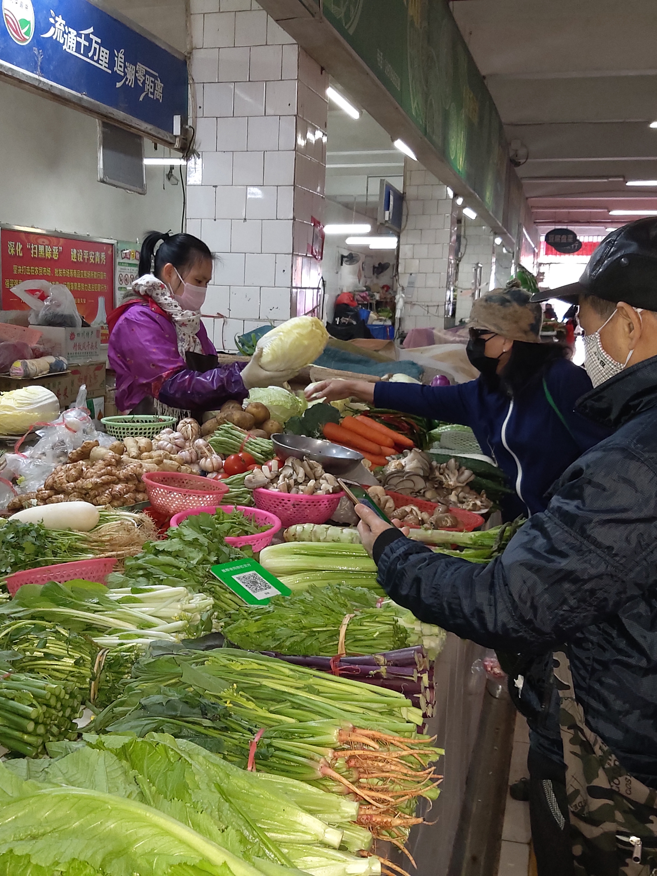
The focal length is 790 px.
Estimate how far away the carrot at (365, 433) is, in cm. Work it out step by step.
Edge pixels: (347, 416), (393, 454)
True size: about 36.0 cm
Apparent size = sqrt((393 - 347)^2 + (454 - 416)^2) = 60 px
Depth = focal length * true size / apparent size = 790 * 36.0 / 60 = 474.0 cm
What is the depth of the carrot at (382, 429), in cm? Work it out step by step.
Edge pixels: (359, 415), (414, 447)
True size: about 39.1 cm
Apparent size = sqrt((414 - 359)^2 + (447 - 415)^2) = 64 px
Depth = focal length * true size / apparent size = 790 * 39.1 / 64 = 482.6 cm
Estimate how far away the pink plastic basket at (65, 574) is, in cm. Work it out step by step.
Edge pixels: (6, 582), (112, 569)
True size: about 36.4 cm
Apparent size = sqrt((112 - 6)^2 + (582 - 569)^2) = 107 px
Depth = focal length * true size / apparent size = 790 * 36.4 / 107 = 268.7 cm
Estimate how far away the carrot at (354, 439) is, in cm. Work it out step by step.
Edge pixels: (323, 428), (394, 453)
True size: about 45.3 cm
Apparent size = sqrt((394 - 323)^2 + (453 - 428)^2) = 75 px
Depth = focal length * true size / apparent size = 790 * 45.3 / 75 = 477.2 cm
